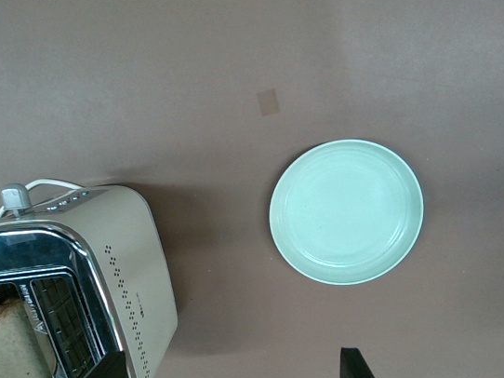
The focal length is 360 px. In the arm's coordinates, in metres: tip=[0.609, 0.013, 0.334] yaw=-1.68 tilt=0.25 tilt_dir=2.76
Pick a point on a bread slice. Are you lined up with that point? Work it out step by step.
Bread slice: at (6, 357)
Where the gripper would land: (267, 185)
Gap right in the image ≈ -0.249 m
Gap up in the image ≈ -0.122 m
Image right, in the arm's axes = (cos(yaw), sin(yaw)) = (cos(-1.68), sin(-1.68)) = (-0.109, -0.994)
Image up, in the arm's axes = (-sin(yaw), cos(yaw)) = (0.994, -0.109)
Move = gap right × image right + gap up × image up = -0.249 × (-0.109, -0.994) + (-0.122) × (0.994, -0.109) = (-0.094, 0.261) m
Target = tip + move = (0.609, 0.013) + (-0.094, 0.261) = (0.515, 0.274) m
Distance to move = √((-0.094)² + 0.261²) = 0.277 m
Lined up (within 0.02 m)? 0.277 ≥ 0.02, so no
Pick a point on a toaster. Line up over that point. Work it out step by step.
Toaster: at (117, 274)
Where the gripper would land: (267, 185)
Gap right in the image ≈ -0.151 m
Gap up in the image ≈ -0.059 m
Image right, in the arm's axes = (cos(yaw), sin(yaw)) = (cos(-1.68), sin(-1.68)) = (-0.109, -0.994)
Image up, in the arm's axes = (-sin(yaw), cos(yaw)) = (0.994, -0.109)
Move = gap right × image right + gap up × image up = -0.151 × (-0.109, -0.994) + (-0.059) × (0.994, -0.109) = (-0.042, 0.157) m
Target = tip + move = (0.609, 0.013) + (-0.042, 0.157) = (0.567, 0.170) m
Distance to move = √((-0.042)² + 0.157²) = 0.163 m
Lined up before moving (within 0.02 m)? 0.163 ≥ 0.02, so no
